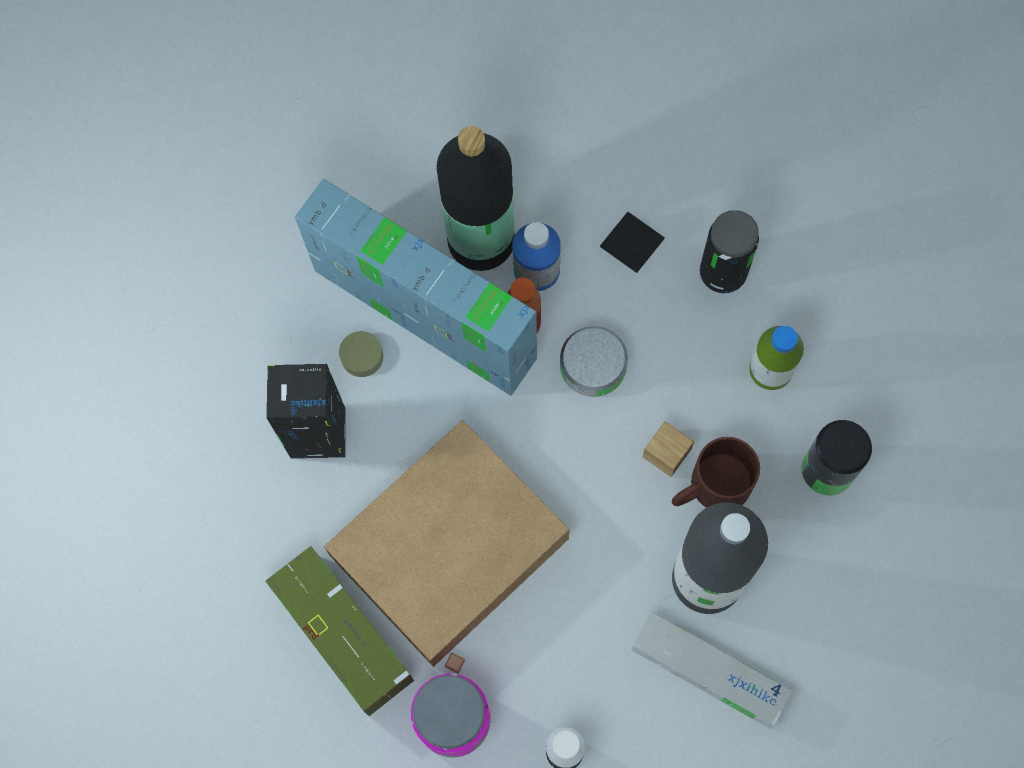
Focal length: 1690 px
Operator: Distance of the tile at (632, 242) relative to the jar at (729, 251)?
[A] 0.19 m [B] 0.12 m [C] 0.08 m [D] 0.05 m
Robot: [A] 0.19 m
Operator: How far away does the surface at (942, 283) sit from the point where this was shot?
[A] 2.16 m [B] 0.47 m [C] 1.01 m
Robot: [A] 2.16 m
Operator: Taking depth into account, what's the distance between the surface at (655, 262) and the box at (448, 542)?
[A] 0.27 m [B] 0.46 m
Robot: [B] 0.46 m
